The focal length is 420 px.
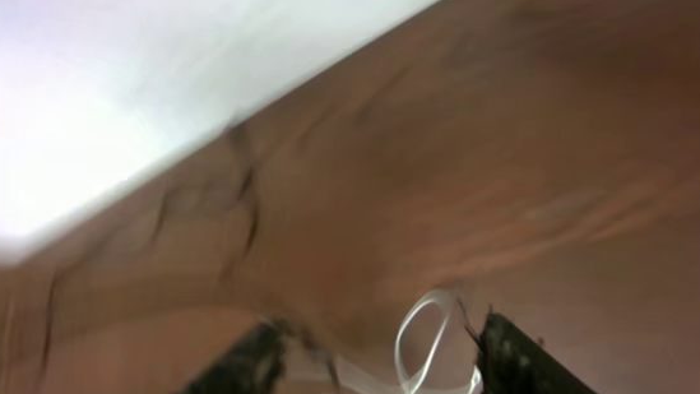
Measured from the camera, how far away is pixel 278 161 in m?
0.621

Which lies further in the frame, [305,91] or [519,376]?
[305,91]

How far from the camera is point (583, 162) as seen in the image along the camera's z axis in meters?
0.405

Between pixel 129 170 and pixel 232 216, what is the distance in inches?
10.60

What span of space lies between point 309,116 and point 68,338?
647 millimetres

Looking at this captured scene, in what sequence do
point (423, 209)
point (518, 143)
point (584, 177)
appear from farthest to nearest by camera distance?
point (423, 209), point (518, 143), point (584, 177)

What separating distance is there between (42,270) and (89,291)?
200mm

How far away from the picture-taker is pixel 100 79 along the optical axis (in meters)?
0.555

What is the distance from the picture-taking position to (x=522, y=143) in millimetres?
440

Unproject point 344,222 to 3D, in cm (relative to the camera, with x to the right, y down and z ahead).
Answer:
(-0.6, 3.3, 53.7)

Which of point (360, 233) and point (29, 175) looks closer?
point (360, 233)

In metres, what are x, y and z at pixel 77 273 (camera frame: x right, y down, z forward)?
(-0.541, 0.152, 0.838)

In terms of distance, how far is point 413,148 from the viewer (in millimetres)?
508

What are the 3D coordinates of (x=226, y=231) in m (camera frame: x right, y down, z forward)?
(-0.190, 0.053, 0.646)

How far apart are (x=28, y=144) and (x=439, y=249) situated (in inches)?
25.09

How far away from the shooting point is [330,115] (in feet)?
1.929

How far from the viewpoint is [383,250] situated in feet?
1.642

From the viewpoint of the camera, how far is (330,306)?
0.521 meters

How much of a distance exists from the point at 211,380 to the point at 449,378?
41.6 cm

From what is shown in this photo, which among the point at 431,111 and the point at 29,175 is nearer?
the point at 431,111

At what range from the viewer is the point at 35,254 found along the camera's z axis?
0.942 m

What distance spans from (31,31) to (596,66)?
61.0cm

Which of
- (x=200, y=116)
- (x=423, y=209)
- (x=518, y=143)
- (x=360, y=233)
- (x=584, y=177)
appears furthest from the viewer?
(x=200, y=116)
